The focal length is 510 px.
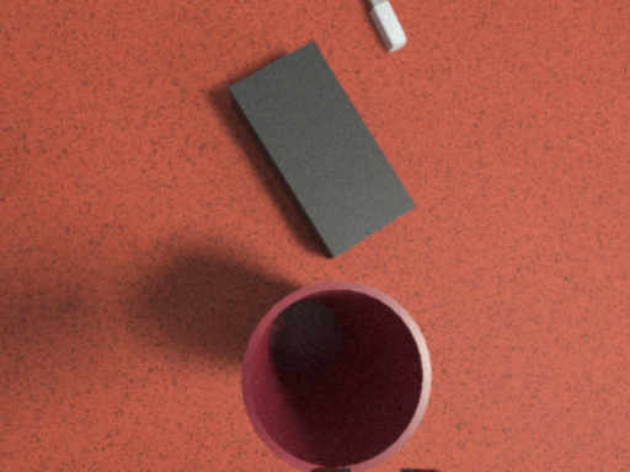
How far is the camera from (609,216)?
0.320 m

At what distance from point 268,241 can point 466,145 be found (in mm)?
135

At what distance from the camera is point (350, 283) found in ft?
0.599

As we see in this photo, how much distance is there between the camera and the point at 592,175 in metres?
0.321

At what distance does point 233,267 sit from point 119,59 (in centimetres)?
13.5

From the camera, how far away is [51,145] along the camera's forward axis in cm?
28.2

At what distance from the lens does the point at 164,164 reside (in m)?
0.289

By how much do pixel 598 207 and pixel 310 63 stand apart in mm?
202

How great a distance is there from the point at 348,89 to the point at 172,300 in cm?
16.1

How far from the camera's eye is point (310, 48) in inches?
10.68

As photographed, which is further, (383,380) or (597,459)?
(597,459)

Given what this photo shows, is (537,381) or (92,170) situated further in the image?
(537,381)

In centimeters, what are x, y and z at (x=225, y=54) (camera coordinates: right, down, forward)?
(-5.2, -10.6, 29.7)

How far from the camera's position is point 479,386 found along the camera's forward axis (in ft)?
0.992

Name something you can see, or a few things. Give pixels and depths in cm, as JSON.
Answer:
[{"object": "block", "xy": [320, 150], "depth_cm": 26.8}, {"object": "plug", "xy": [386, 25], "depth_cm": 30.0}, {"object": "cup", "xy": [336, 377], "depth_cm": 26.6}]

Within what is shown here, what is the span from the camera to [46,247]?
0.911ft

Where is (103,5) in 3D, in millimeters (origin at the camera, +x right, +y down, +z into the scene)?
(-121, -132, 290)

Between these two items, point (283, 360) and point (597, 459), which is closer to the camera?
point (283, 360)
